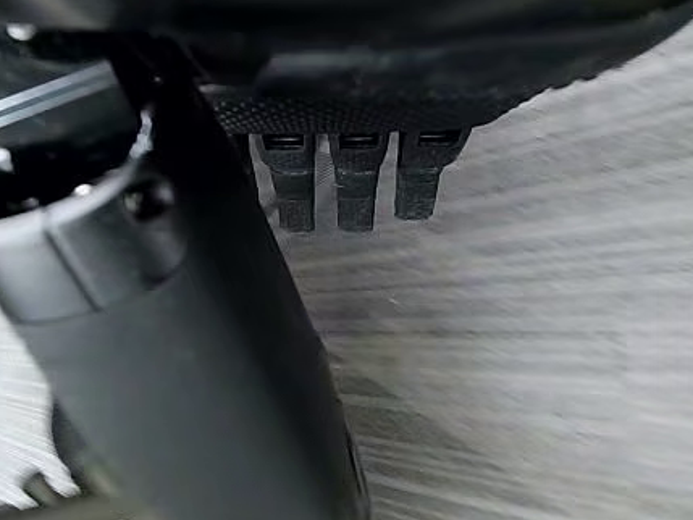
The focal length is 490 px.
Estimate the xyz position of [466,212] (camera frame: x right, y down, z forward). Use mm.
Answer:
(158, -62, 654)

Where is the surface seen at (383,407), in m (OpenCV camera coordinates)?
(0.055, 0.221, 0.717)

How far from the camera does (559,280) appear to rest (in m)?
0.582

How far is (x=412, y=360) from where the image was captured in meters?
0.693

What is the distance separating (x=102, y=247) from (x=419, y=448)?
2.307ft

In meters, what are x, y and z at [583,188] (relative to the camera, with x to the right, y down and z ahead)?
(0.271, -0.081, 0.571)

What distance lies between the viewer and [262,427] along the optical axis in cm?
5.6

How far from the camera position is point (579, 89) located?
1.899 ft

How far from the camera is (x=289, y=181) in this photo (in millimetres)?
136

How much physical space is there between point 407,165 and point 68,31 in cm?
10.0

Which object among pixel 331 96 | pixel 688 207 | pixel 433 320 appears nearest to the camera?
pixel 331 96

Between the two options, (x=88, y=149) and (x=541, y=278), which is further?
(x=541, y=278)

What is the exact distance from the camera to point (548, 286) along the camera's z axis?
590 mm

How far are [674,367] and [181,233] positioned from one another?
59.9cm

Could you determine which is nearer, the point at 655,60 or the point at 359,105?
the point at 359,105

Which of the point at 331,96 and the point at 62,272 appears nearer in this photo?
the point at 62,272

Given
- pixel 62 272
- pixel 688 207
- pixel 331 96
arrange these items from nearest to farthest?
1. pixel 62 272
2. pixel 331 96
3. pixel 688 207

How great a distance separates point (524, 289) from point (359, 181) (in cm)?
51.0

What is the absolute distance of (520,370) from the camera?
23.84 inches

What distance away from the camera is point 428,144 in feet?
0.393

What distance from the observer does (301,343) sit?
60mm

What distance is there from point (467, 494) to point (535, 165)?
0.431 metres

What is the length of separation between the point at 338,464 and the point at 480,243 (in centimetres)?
60.2
